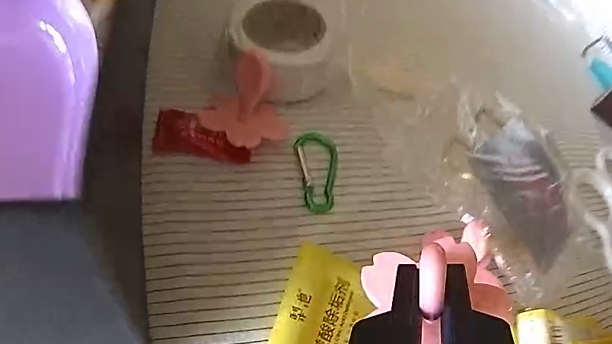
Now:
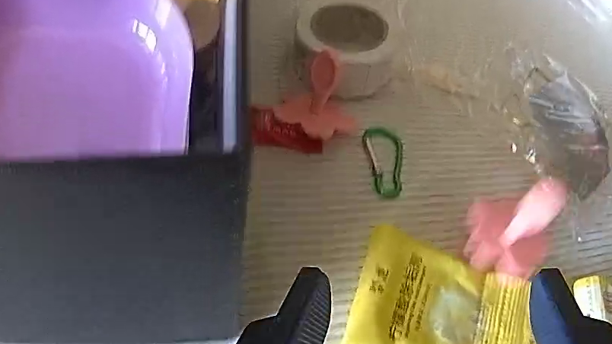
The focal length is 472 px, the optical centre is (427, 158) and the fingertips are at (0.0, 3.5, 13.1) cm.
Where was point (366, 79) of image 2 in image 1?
[300, 83]
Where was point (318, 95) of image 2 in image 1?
[245, 100]
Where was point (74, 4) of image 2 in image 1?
out of view
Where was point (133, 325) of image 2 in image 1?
out of view
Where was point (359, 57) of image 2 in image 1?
[291, 59]
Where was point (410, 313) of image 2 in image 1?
[334, 342]
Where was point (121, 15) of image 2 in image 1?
[33, 17]
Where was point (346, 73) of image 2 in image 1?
[277, 76]
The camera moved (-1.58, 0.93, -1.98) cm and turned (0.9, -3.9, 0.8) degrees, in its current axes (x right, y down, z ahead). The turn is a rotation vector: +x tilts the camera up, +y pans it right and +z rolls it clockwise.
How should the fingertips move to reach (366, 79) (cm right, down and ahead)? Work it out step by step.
Same point in image 1: (300, 83)
Lens distortion: too large to triangulate
Depth ≈ 25.4 cm
Right of the camera = (x - centre x) × depth / focal length = (366 - 427) × 25.4 / 472 = -3.3 cm
Down from the camera = (y - centre y) × depth / focal length = (79 - 158) × 25.4 / 472 = -4.3 cm
From the fingertips = (right, down, depth) - fingertips = (-3.3, -4.3, 25.4) - (0.0, 3.5, 13.1) = (-3.3, -7.8, 12.3) cm
Would closing now pinch that exact spot? no
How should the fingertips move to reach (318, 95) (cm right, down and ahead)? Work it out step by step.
Same point in image 1: (245, 100)
Lens distortion: too large to triangulate
Depth ≈ 23.4 cm
Right of the camera = (x - centre x) × depth / focal length = (318 - 427) × 23.4 / 472 = -5.4 cm
Down from the camera = (y - centre y) × depth / focal length = (95 - 158) × 23.4 / 472 = -3.1 cm
From the fingertips = (right, down, depth) - fingertips = (-5.4, -3.1, 23.4) - (0.0, 3.5, 13.1) = (-5.4, -6.6, 10.3) cm
Would closing now pinch that exact spot? no
